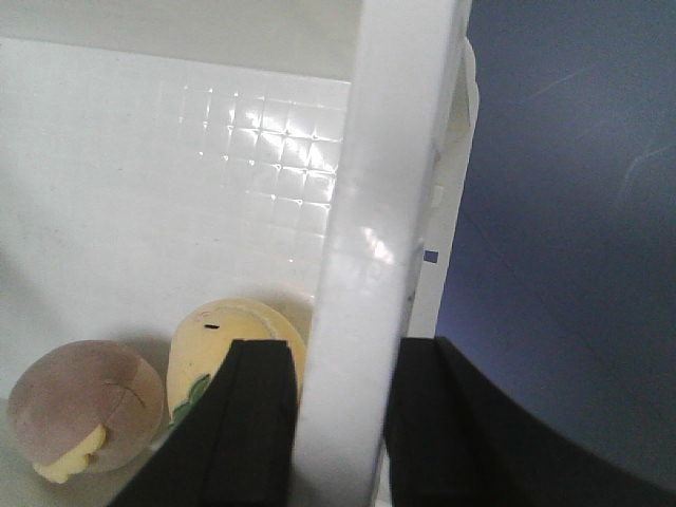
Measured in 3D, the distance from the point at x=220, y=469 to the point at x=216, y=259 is 286 mm.
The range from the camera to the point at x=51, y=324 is 383 mm.
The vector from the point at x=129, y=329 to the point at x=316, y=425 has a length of 316 mm.
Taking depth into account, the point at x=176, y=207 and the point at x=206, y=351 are 117 mm apart.
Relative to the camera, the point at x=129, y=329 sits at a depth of 367 mm.
